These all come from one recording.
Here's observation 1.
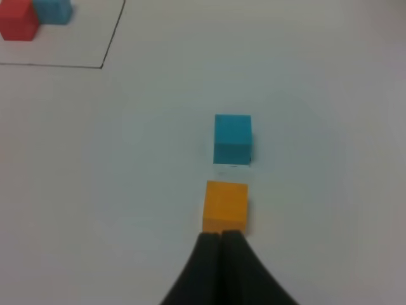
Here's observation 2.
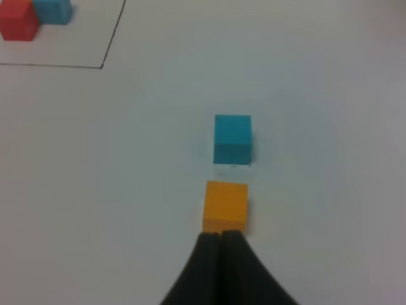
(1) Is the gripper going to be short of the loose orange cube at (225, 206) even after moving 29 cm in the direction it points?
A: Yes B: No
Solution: B
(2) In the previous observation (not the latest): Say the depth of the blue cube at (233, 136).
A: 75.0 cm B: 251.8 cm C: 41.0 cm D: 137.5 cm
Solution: C
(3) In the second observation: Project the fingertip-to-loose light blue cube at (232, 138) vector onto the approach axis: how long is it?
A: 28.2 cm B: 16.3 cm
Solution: A
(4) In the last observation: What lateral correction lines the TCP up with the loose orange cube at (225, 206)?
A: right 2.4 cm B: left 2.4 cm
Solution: A
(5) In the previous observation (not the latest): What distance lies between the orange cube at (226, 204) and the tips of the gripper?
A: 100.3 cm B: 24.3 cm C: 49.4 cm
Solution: B
